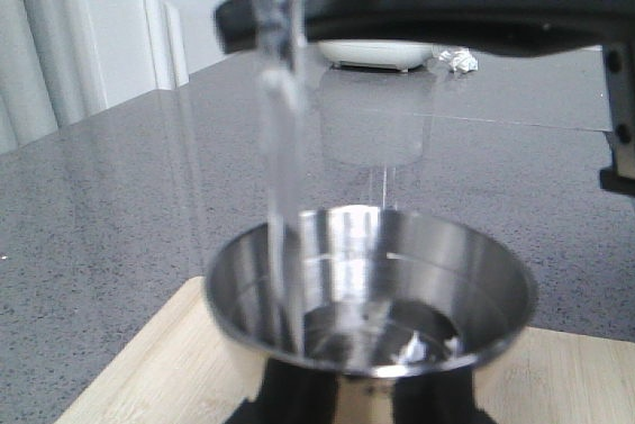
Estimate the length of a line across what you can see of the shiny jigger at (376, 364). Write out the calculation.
True span ≈ 4.2 cm
Endpoints: (258, 409), (533, 305)
Span in pixels = √((533 - 258)² + (409 - 305)²) = 294 px
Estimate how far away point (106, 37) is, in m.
0.724
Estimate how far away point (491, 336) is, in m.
0.091
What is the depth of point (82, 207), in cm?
48.2
